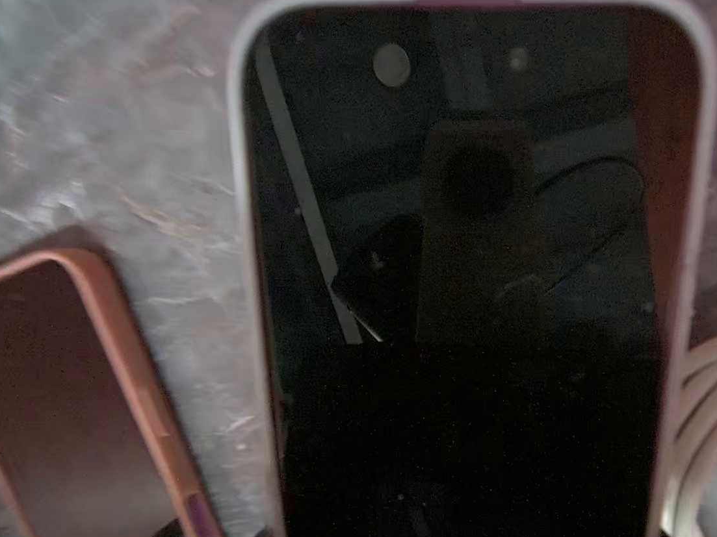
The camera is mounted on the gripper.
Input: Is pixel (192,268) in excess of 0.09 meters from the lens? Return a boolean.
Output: True
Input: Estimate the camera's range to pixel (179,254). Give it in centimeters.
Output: 16.3 centimeters
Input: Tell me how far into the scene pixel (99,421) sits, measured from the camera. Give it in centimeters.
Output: 17.5 centimeters
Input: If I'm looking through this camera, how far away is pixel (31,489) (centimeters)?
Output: 19.2 centimeters
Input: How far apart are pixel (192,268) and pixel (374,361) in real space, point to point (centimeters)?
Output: 9.9 centimeters
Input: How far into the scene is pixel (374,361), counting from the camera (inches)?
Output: 3.2 inches
